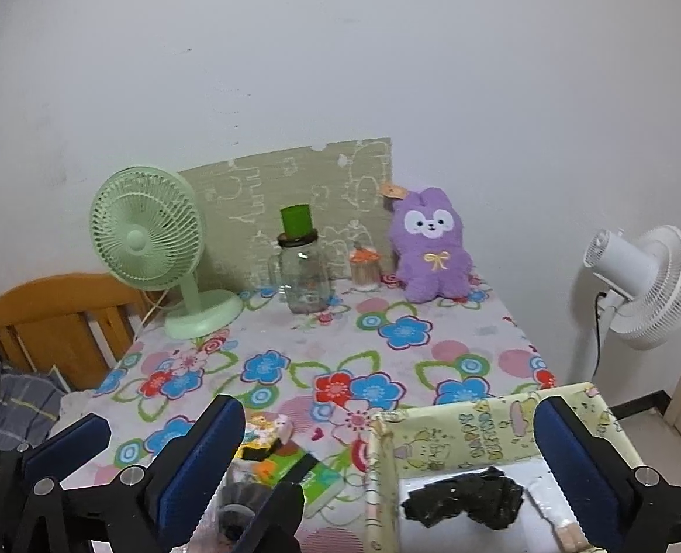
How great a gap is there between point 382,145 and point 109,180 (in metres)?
0.498

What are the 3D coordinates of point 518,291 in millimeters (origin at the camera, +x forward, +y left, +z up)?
(773, -415, -32)

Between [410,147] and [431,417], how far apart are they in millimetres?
549

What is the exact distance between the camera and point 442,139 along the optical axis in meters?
0.654

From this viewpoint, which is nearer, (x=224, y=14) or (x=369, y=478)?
(x=369, y=478)

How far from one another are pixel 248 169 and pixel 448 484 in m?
0.647

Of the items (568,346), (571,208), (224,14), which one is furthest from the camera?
(568,346)

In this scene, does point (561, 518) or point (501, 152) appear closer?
point (561, 518)

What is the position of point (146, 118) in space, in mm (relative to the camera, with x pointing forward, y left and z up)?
(641, 426, 338)

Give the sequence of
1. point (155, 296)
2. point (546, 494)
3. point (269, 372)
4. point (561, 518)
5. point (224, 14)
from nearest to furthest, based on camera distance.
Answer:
1. point (561, 518)
2. point (546, 494)
3. point (269, 372)
4. point (224, 14)
5. point (155, 296)

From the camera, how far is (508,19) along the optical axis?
0.536 meters

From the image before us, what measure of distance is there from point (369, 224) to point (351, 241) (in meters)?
0.052

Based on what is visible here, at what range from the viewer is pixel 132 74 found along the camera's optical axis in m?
0.598

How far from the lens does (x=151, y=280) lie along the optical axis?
549 millimetres

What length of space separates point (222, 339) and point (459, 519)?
48.3 cm

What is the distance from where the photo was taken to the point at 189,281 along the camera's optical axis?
25.79 inches

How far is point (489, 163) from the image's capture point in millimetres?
665

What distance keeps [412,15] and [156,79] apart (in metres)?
0.531

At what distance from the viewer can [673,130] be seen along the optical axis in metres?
0.571

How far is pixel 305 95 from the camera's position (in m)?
0.632

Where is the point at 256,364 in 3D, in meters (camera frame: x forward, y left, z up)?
(0.524, 0.128, -0.130)

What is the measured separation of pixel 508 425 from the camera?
257 millimetres

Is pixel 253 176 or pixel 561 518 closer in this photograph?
pixel 561 518
